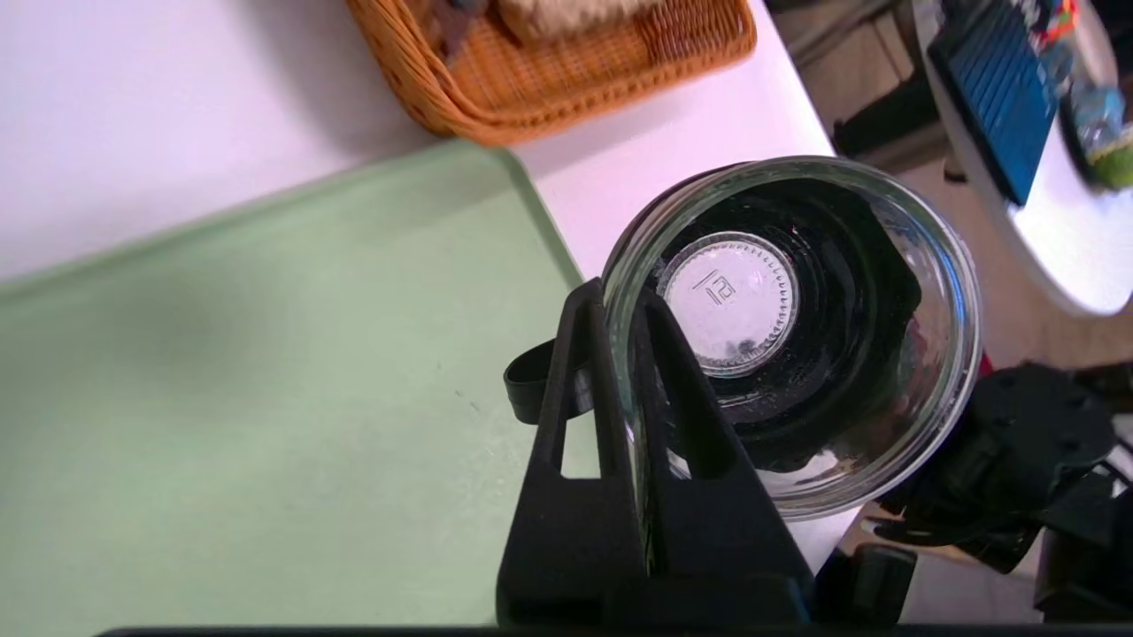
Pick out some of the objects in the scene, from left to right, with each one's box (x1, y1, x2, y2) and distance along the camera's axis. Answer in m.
1. green tray: [0, 142, 581, 637], 0.294 m
2. orange wicker basket: [347, 0, 755, 145], 0.394 m

